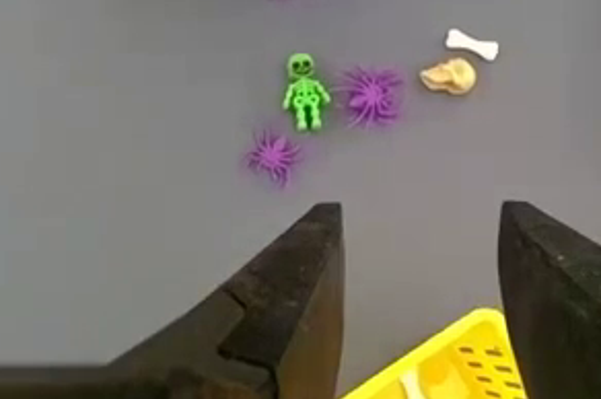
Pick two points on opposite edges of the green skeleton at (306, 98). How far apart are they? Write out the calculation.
Actual span ≈ 3.3 cm
Edge pixels: (303, 131), (311, 57)
Span in the image = √((311 − 303)² + (131 − 57)²) = 74 px
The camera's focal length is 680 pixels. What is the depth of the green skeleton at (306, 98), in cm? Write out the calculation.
Depth = focal length × actual span ÷ span in the image = 680 × 3.3 ÷ 74 = 30.3 cm
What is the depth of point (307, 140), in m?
0.304
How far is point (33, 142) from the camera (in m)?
0.289
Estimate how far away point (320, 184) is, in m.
0.302
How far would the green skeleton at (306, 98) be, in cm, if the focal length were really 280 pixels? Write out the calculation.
Depth = focal length × actual span ÷ span in the image = 280 × 3.3 ÷ 74 = 12.5 cm
